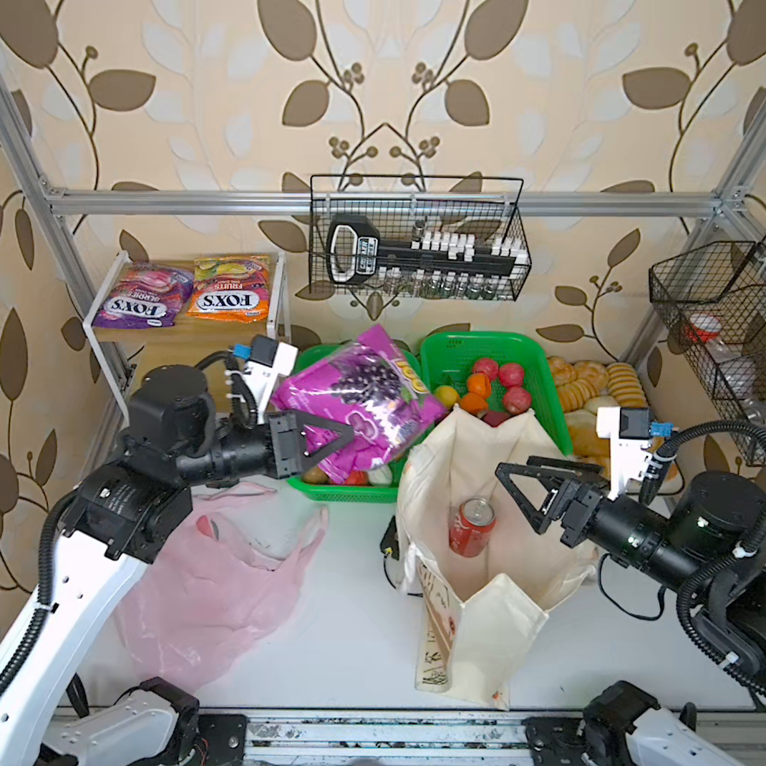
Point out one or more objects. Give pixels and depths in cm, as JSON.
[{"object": "purple Fox's candy bag", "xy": [137, 296], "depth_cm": 84.4}, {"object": "red capped plastic bottle", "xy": [705, 328], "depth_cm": 81.7}]
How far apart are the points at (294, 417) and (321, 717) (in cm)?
51.3
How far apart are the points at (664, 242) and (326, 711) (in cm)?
101.5
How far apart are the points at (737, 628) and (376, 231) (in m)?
0.672
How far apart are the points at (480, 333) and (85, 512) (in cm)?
94.1
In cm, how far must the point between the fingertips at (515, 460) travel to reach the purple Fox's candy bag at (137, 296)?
62.9
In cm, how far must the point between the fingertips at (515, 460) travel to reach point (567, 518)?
8.1
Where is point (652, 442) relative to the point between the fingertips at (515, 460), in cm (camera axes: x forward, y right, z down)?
-7.7, 10.7, -2.3
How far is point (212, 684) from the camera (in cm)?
77.8
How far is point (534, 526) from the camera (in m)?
0.509
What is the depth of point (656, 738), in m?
0.611
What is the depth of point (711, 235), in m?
0.948
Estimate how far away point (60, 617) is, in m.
0.407
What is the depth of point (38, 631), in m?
0.400
